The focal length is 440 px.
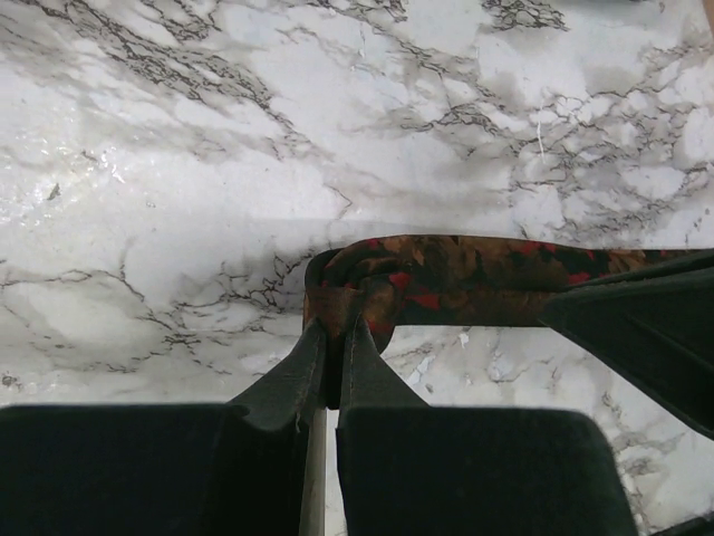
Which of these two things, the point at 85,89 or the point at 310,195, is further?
the point at 310,195

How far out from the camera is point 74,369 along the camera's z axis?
0.584ft

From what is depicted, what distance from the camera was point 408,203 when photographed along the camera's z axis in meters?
0.239

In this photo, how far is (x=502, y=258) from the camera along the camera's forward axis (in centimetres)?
25.6

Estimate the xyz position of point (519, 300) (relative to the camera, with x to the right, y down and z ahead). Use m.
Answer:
(0.098, 0.017, 0.271)

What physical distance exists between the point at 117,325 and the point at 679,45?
0.425 m

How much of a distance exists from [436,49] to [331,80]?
0.067 meters

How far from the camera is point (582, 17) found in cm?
28.5

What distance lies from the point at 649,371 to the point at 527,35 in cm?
20.7

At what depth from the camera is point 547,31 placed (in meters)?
0.273

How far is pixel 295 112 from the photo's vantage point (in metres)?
0.209

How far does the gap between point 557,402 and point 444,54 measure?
0.238 metres

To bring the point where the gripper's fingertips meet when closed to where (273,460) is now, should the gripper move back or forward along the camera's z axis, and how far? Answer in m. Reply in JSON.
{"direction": "back", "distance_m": 0.100}

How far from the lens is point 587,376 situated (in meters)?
0.314

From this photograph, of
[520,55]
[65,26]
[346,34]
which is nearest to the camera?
[65,26]

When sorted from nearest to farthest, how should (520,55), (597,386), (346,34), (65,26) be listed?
(65,26)
(346,34)
(520,55)
(597,386)

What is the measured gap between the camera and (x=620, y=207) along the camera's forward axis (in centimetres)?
31.6

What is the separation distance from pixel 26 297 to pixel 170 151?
8.1 centimetres

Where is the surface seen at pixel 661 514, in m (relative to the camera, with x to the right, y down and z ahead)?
(0.256, 0.205, 0.369)

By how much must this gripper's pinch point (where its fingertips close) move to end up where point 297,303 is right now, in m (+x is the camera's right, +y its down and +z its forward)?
(-0.025, -0.004, 0.068)

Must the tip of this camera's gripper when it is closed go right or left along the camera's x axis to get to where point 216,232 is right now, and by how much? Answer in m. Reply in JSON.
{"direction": "left", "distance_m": 0.058}

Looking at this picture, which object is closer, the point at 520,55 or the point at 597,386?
the point at 520,55

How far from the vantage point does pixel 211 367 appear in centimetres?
20.2

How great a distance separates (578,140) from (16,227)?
0.314 meters

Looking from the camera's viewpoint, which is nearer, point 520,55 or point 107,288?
point 107,288

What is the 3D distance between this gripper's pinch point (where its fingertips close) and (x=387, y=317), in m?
0.025

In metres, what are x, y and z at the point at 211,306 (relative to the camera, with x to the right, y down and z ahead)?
(-0.068, 0.015, 0.200)
